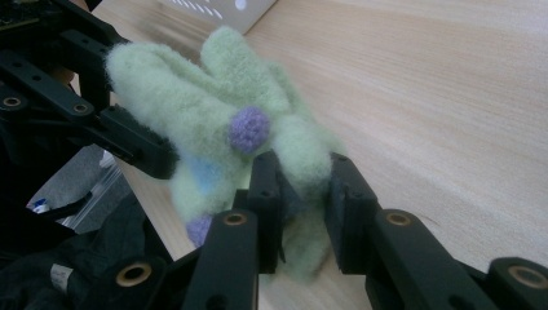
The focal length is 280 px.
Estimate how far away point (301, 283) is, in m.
0.104
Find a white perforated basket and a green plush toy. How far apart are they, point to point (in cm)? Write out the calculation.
White perforated basket: pixel (229, 12), depth ≈ 20.1 cm
Green plush toy: pixel (222, 106), depth ≈ 9.4 cm
Offset in the image plane ≈ 8.8 cm
Depth offset = 20.1 - 9.4 = 10.7 cm
Total distance = √(offset in the image plane² + depth offset²) = √(8.8² + 10.7²) = 13.9 cm
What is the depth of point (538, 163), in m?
0.100
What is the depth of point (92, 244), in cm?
33.5
